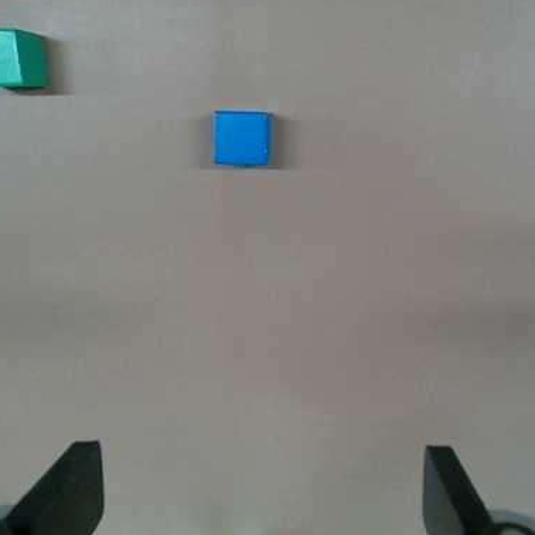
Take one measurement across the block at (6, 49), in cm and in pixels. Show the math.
Actual size ≈ 5.1 cm
Opposite edges: (6, 29), (6, 87)
Size in the image = 87 - 29 = 58 px
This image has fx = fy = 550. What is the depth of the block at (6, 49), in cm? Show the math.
Depth = focal length · actual size / size in the image = 550 · 5.1 / 58 = 48.4 cm
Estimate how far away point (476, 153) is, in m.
0.560
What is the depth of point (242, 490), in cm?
67.5
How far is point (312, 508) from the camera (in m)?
0.681
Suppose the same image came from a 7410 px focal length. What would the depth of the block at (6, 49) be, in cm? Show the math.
Depth = focal length · actual size / size in the image = 7410 · 5.1 / 58 = 651.6 cm
